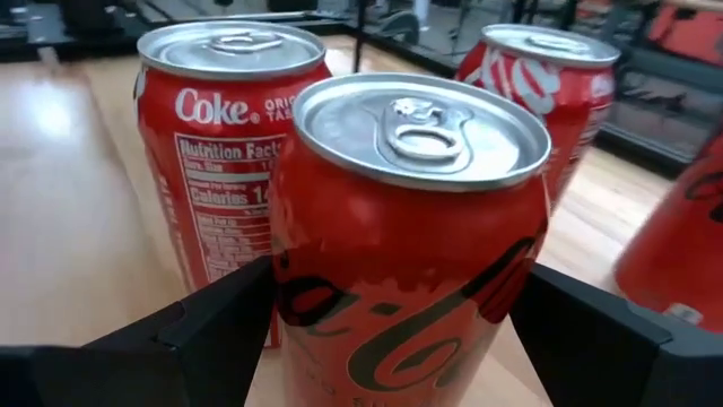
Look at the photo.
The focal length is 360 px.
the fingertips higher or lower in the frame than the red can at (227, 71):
Lower.
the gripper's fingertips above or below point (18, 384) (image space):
Above.
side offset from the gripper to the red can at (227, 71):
Left: 4.8 centimeters.
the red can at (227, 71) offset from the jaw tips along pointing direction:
1.3 centimeters.
